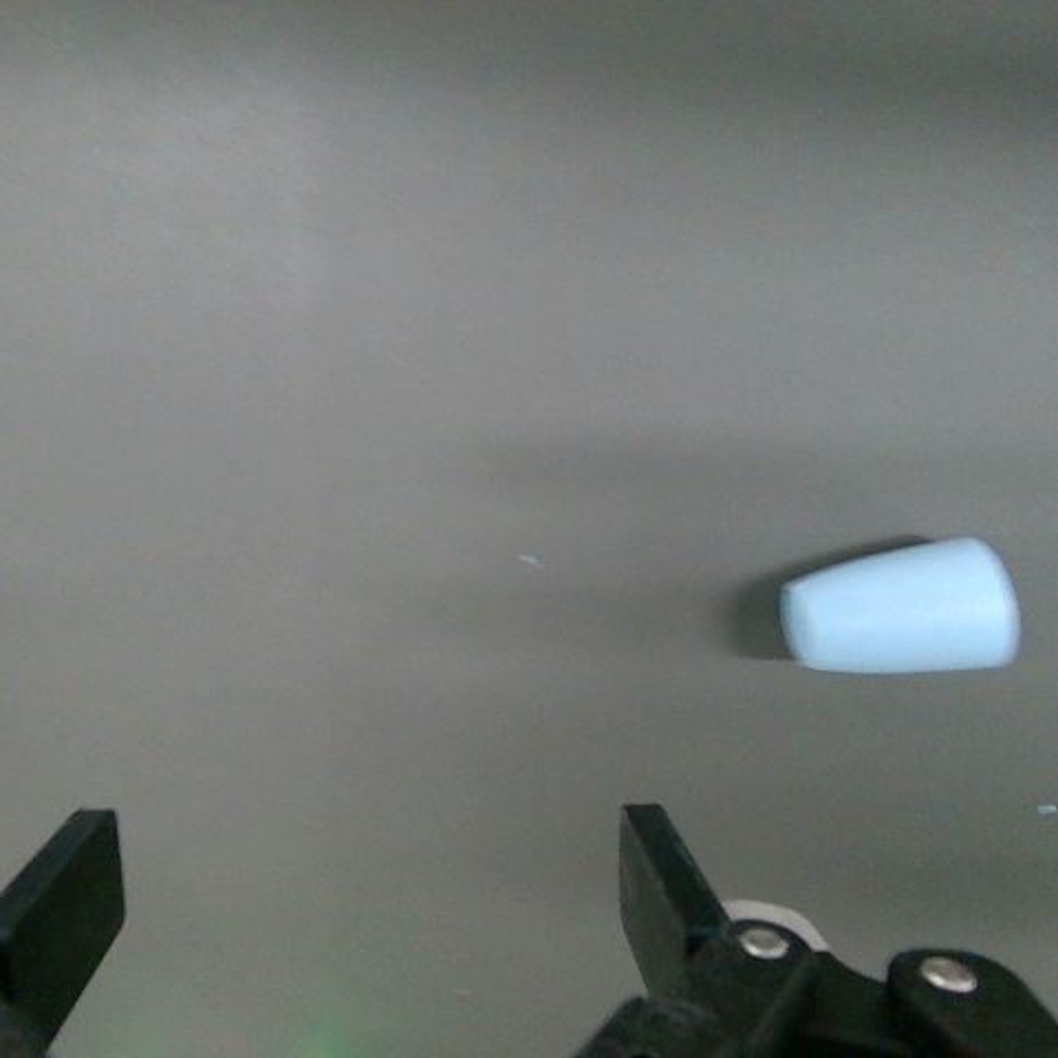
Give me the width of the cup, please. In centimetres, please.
Around 6.9 centimeters

